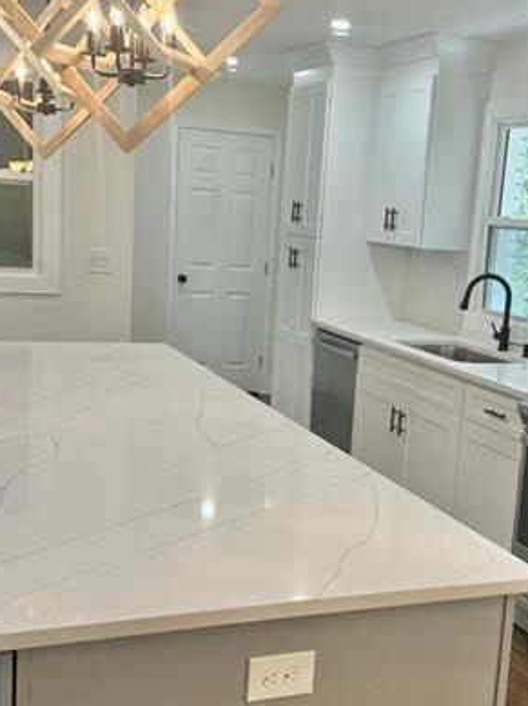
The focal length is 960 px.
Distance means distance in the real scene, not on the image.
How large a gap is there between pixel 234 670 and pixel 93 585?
0.27 m

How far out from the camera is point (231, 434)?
2.58 meters

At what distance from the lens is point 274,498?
2.04 meters

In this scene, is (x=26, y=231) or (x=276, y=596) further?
(x=26, y=231)

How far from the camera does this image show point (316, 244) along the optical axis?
5.59 m

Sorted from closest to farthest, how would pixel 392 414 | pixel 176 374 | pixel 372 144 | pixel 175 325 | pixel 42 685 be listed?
1. pixel 42 685
2. pixel 176 374
3. pixel 392 414
4. pixel 372 144
5. pixel 175 325

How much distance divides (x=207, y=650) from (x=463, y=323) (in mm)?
3843

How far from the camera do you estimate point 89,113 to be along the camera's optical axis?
2290mm

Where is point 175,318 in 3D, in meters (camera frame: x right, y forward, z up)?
(-0.67, 7.33, 0.26)

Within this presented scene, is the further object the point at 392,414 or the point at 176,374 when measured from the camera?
the point at 392,414

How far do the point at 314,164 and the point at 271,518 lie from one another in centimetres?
402

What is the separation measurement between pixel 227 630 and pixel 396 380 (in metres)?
3.24

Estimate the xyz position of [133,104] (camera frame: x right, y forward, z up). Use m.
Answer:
(-0.74, 5.55, 1.41)

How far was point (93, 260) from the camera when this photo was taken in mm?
5484

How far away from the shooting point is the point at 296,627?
1583 millimetres

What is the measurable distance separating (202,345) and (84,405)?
15.2 feet

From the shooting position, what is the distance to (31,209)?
17.8 feet

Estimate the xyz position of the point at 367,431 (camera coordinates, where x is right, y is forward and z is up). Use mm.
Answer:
(539, 4961, -407)

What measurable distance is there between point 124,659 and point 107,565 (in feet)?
0.59

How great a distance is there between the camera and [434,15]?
442 centimetres

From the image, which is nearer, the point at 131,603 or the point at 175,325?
the point at 131,603

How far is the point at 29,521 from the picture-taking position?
1.81 meters

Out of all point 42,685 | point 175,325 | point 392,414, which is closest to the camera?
point 42,685
